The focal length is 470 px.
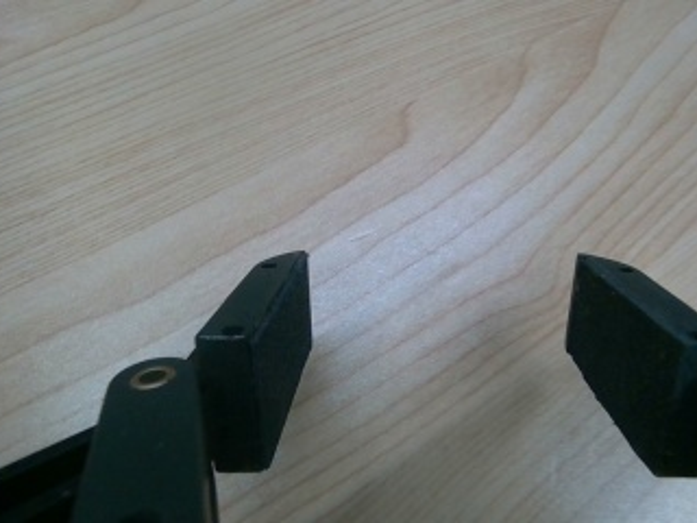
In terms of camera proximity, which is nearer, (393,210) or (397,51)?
(393,210)

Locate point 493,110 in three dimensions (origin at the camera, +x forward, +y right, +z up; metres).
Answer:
(0.151, 0.048, 0.050)

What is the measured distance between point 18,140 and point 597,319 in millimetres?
161

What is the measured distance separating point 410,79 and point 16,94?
0.123m

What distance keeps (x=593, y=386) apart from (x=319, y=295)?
67 mm

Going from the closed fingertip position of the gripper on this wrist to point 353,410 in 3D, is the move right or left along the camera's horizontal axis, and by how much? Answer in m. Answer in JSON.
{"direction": "left", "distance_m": 0.019}

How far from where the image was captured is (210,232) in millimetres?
130

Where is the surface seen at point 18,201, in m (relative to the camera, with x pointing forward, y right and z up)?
(0.135, -0.088, 0.016)

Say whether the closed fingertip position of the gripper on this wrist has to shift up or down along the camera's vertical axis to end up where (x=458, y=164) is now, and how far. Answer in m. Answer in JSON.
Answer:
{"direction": "up", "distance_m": 0.037}

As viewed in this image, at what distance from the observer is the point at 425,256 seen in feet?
0.413

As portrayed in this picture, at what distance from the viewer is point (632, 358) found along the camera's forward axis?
2.90 inches

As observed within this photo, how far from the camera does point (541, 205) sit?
0.133m

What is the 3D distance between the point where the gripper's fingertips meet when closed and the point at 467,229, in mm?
27

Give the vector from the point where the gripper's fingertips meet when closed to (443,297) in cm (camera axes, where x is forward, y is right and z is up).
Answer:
(0.8, 0.4, -0.2)

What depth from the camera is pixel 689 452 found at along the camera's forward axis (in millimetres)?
66

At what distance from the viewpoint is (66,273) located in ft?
0.411

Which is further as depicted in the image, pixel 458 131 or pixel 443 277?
pixel 458 131

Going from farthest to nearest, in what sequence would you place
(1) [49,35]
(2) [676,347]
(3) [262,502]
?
(1) [49,35]
(3) [262,502]
(2) [676,347]

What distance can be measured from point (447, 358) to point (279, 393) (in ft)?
0.158

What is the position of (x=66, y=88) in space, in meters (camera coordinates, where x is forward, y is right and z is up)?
(0.156, -0.087, 0.054)

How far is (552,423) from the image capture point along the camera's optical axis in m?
0.105

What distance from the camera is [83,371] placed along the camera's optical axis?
0.114 metres

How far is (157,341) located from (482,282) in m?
0.081

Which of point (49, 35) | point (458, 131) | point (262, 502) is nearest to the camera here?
point (262, 502)

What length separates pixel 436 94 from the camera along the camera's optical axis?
15.4 centimetres

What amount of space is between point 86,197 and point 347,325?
0.081 metres

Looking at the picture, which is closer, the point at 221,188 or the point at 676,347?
the point at 676,347
